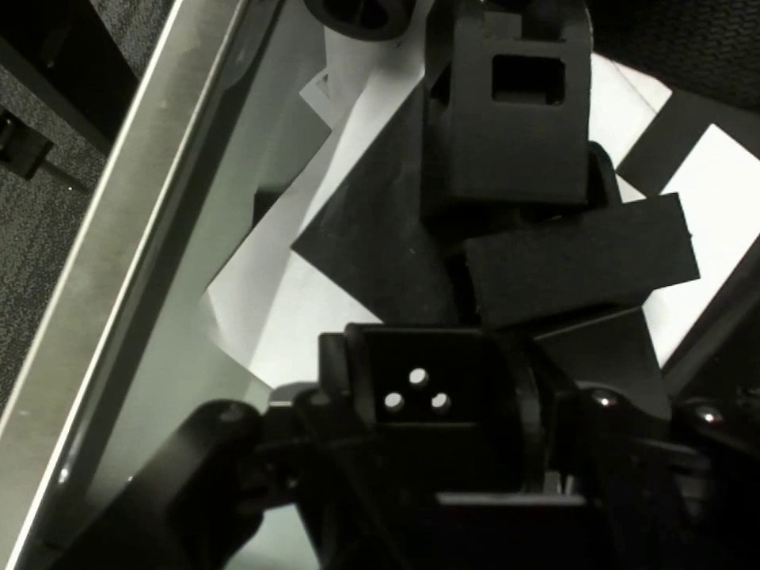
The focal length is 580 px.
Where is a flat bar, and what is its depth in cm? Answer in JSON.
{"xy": [583, 257], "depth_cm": 19.3}
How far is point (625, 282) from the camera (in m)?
0.19
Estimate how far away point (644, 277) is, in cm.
19.4
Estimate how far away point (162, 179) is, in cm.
14.9
